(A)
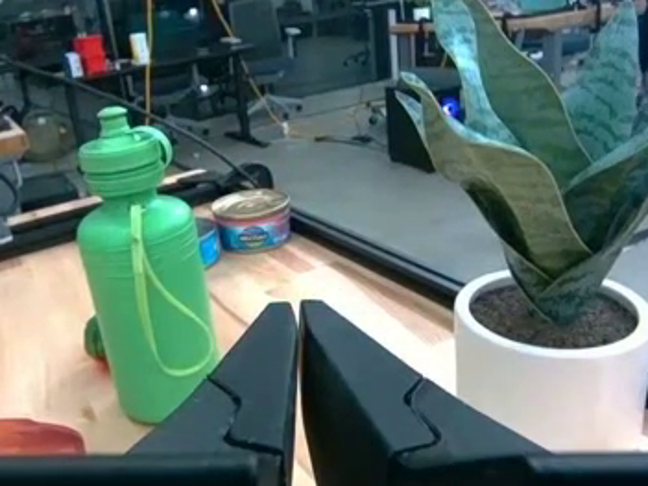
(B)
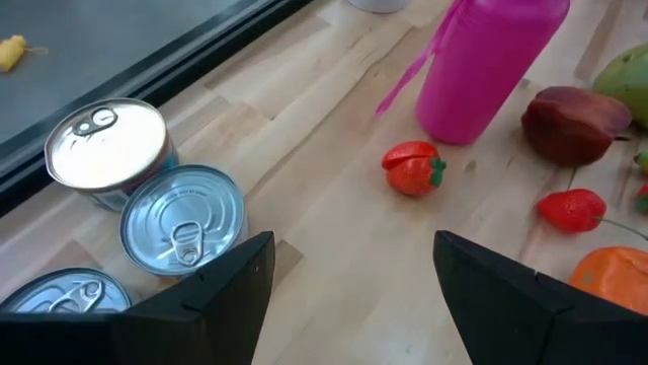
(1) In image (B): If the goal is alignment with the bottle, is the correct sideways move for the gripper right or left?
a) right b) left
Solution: a) right
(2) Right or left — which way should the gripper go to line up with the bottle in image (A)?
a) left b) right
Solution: a) left
